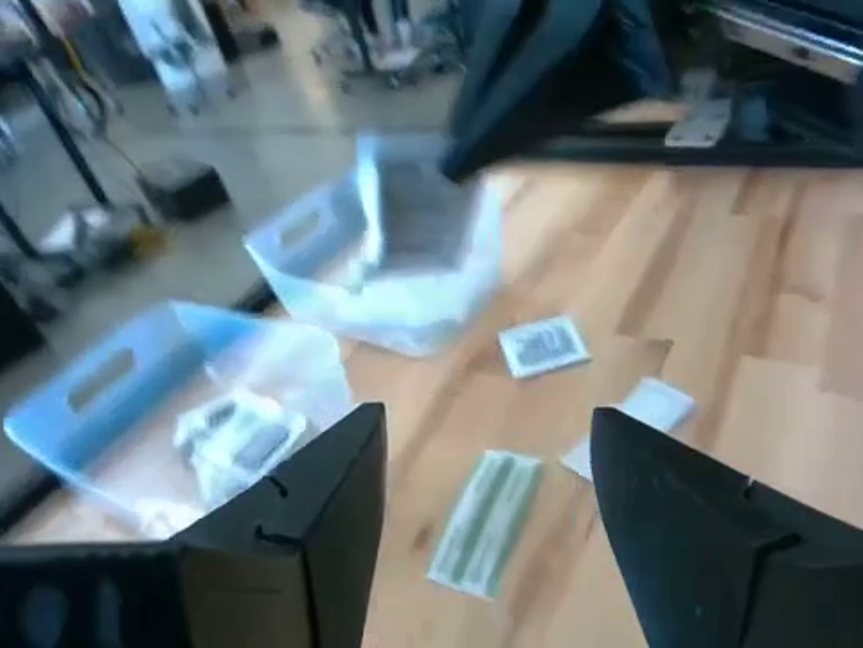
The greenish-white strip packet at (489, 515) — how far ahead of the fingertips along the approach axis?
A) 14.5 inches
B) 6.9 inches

B)

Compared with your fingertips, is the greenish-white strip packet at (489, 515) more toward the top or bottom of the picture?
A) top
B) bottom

B)

